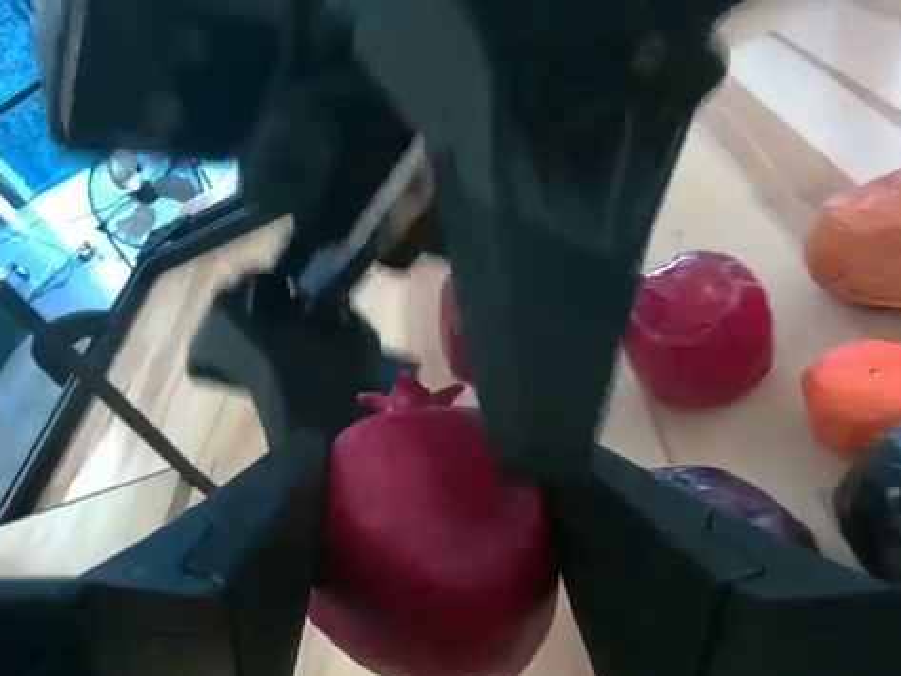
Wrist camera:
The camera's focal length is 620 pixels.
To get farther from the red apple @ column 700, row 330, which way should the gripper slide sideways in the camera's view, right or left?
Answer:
Left
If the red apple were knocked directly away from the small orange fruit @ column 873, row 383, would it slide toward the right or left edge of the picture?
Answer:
Left
